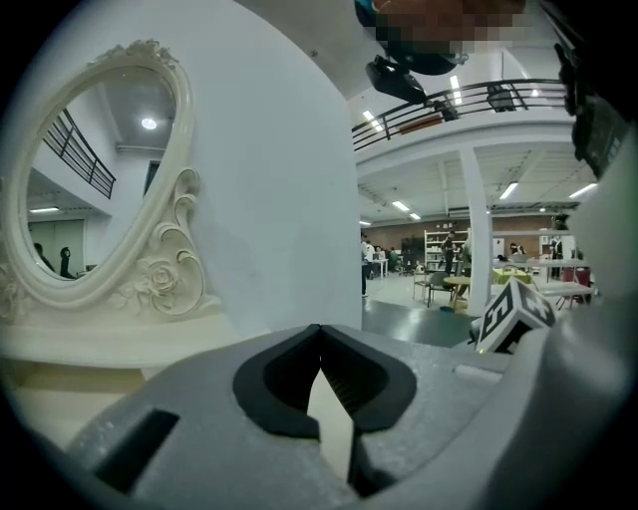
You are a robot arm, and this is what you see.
what is distance between the spot at (421, 126) and the spot at (242, 265)
A) 178.9 centimetres
B) 609.0 centimetres
C) 96.9 centimetres
D) 330.0 centimetres
D)

what is distance between the spot at (338, 157) and the spot at (201, 301)
A) 79.0 centimetres
B) 166.9 centimetres
A)

what is distance between the spot at (358, 381) and the spot at (337, 127)
A) 98.9 centimetres
B) 191.5 centimetres
A)

depth from camera for the spot at (201, 301)
A) 38.5 centimetres
B) 57.1 centimetres
C) 17.5 centimetres
D) 25.9 centimetres
D)

Is it more than 100 centimetres from the camera to the spot at (337, 127)?
A) Yes
B) No
B)

From this vantage point, how far off is the spot at (234, 322)?
A) 33.1 centimetres
B) 16.1 centimetres
C) 7.8 centimetres
A)

